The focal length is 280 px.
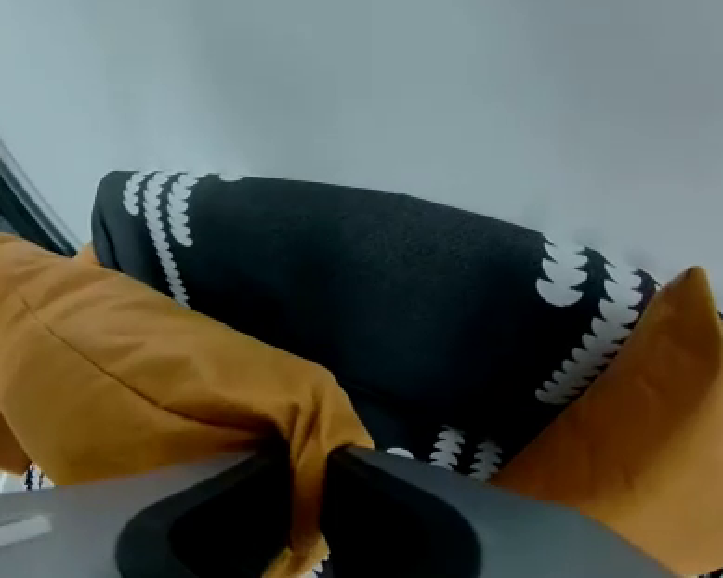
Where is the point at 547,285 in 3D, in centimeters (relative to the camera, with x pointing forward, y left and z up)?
(23.7, -16.6, 0.6)

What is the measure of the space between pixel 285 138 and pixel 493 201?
21.7 centimetres

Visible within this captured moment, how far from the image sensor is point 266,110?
0.258 m

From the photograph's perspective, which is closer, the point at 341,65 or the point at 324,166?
the point at 341,65

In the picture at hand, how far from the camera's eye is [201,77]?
24.2cm

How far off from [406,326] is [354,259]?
9.3 cm

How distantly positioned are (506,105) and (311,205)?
20.1 centimetres

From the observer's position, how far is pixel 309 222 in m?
0.294

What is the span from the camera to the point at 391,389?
38.9cm

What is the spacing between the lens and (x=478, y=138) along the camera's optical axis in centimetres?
22.0

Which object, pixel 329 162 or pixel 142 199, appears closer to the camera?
pixel 329 162

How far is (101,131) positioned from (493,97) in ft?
1.889

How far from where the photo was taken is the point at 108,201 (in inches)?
15.21

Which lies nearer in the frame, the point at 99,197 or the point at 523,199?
the point at 523,199

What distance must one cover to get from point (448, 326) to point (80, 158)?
0.769 metres

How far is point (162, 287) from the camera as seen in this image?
451mm

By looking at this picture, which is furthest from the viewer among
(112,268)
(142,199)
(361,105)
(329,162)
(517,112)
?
(112,268)

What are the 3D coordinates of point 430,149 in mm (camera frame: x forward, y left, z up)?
(243, -63, 124)

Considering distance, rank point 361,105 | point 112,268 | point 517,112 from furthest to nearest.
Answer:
point 112,268 → point 361,105 → point 517,112

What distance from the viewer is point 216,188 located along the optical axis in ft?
1.054

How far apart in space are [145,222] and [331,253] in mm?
325

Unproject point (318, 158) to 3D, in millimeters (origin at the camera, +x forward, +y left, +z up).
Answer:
(286, 42, 139)

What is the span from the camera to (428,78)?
0.651 ft
